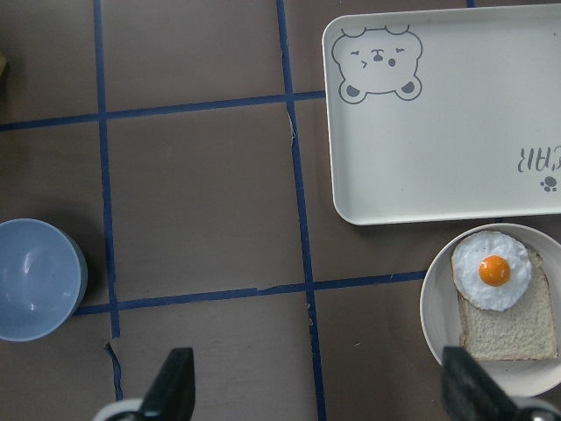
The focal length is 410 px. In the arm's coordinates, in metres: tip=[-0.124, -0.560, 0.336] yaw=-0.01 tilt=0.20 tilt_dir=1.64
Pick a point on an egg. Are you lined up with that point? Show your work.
Egg: at (492, 267)
Spot straight below the gripper: (298, 284)
Offset right in the picture ~ 0.219 m
Offset up in the picture ~ 0.020 m
Picture right, in the arm's axes = (cos(yaw), sin(yaw)) = (cos(-0.01), sin(-0.01)) = (1.000, -0.010)
Picture up, in the arm's axes = (-sin(yaw), cos(yaw)) = (0.010, 1.000)
Move = offset right * picture right + offset up * picture up = 0.219 * (1.000, -0.010) + 0.020 * (0.010, 1.000) = (0.219, 0.018) m
Target = tip + move = (-0.124, -0.560) + (0.219, 0.018) = (0.095, -0.542) m
Length of the move = sqrt(0.219**2 + 0.018**2) = 0.220 m
Lined up (within 0.02 m)? 0.220 >= 0.02, so no
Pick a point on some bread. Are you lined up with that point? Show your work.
Bread: at (519, 332)
Spot straight below the gripper: (298, 284)
Offset right in the picture ~ 0.255 m
Offset up in the picture ~ -0.056 m
Picture right, in the arm's axes = (cos(yaw), sin(yaw)) = (cos(-0.01), sin(-0.01)) = (1.000, -0.010)
Picture up, in the arm's axes = (-sin(yaw), cos(yaw)) = (0.010, 1.000)
Move = offset right * picture right + offset up * picture up = 0.255 * (1.000, -0.010) + (-0.056) * (0.010, 1.000) = (0.254, -0.059) m
Target = tip + move = (-0.124, -0.560) + (0.254, -0.059) = (0.130, -0.619) m
Length of the move = sqrt(0.254**2 + (-0.059)**2) = 0.261 m
Lined up (within 0.02 m)? 0.261 >= 0.02, so no
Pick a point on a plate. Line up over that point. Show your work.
Plate: at (519, 377)
Spot straight below the gripper: (298, 284)
Offset right in the picture ~ 0.256 m
Offset up in the picture ~ -0.109 m
Picture right, in the arm's axes = (cos(yaw), sin(yaw)) = (cos(-0.01), sin(-0.01)) = (1.000, -0.010)
Picture up, in the arm's axes = (-sin(yaw), cos(yaw)) = (0.010, 1.000)
Move = offset right * picture right + offset up * picture up = 0.256 * (1.000, -0.010) + (-0.109) * (0.010, 1.000) = (0.255, -0.112) m
Target = tip + move = (-0.124, -0.560) + (0.255, -0.112) = (0.131, -0.672) m
Length of the move = sqrt(0.255**2 + (-0.112)**2) = 0.279 m
Lined up to begin with (within 0.02 m)? 0.279 >= 0.02, so no
